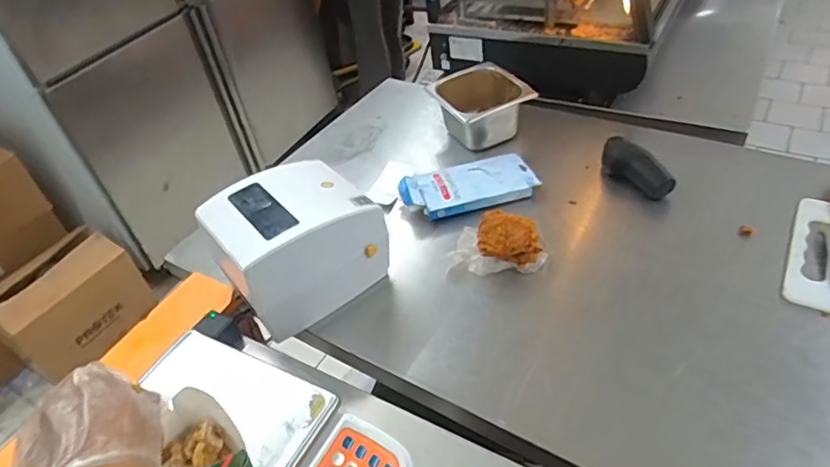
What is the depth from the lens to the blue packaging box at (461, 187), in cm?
98.5
